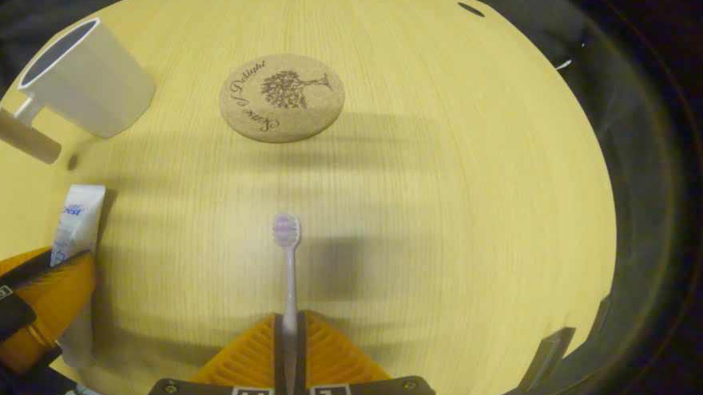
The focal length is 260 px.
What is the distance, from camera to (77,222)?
111 mm

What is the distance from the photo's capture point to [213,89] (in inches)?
7.40

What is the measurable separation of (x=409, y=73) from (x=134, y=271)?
11.83 inches

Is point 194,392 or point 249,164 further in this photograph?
point 249,164

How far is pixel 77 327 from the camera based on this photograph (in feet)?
0.28

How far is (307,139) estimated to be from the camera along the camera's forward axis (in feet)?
0.61

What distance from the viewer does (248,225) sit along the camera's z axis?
0.16 meters

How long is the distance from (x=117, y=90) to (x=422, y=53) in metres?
0.28

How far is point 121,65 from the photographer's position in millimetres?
117

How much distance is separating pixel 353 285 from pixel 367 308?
0.067 feet

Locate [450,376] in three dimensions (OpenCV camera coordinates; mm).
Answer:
(93, 150, 151)

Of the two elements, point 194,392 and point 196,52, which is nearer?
point 194,392

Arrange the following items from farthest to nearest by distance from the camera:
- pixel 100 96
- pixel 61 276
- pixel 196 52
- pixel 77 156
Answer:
pixel 196 52 > pixel 77 156 > pixel 100 96 > pixel 61 276

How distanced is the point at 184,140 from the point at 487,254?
0.830 feet

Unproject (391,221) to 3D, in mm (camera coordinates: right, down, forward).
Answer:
(28, 17, 176)

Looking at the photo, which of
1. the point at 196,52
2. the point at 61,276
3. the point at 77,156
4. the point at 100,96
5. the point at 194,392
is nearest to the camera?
the point at 194,392

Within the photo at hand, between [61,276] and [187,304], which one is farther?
[187,304]

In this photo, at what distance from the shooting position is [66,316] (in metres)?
0.07

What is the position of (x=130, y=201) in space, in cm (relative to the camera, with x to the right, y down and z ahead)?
(-16.6, -0.3, 15.0)

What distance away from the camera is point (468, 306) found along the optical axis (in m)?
0.17

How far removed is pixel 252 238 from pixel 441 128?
175 millimetres

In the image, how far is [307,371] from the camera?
8.1cm

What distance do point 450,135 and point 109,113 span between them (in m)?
0.28
